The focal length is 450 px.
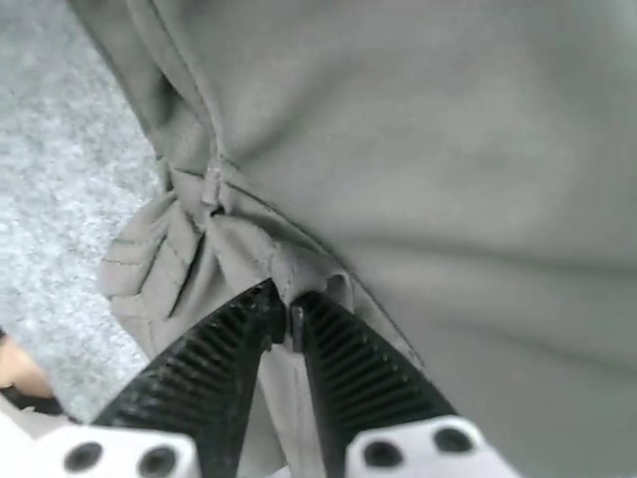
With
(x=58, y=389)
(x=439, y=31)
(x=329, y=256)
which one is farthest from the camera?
(x=58, y=389)

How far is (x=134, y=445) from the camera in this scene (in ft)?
0.237

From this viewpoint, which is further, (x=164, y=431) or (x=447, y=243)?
(x=447, y=243)

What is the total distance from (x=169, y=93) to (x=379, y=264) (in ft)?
0.242

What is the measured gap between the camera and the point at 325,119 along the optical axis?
0.114m

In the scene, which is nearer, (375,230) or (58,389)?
(375,230)

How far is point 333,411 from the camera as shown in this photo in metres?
0.087

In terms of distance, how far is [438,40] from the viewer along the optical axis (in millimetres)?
103

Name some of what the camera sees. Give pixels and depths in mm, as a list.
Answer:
- shirt [448, 150]: 114 mm

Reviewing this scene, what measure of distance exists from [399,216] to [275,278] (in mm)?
38

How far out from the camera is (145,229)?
13.1 cm

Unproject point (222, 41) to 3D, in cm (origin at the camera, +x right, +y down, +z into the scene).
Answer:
(-2.1, -4.5, 10.8)

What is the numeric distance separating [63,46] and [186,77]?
34 millimetres

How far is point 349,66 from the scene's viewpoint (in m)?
0.107

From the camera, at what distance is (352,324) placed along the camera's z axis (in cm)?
10.8

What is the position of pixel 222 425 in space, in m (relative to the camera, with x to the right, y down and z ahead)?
(-0.017, 0.035, 0.083)

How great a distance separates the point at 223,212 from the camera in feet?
0.415

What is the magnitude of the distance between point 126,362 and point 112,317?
0.071ft
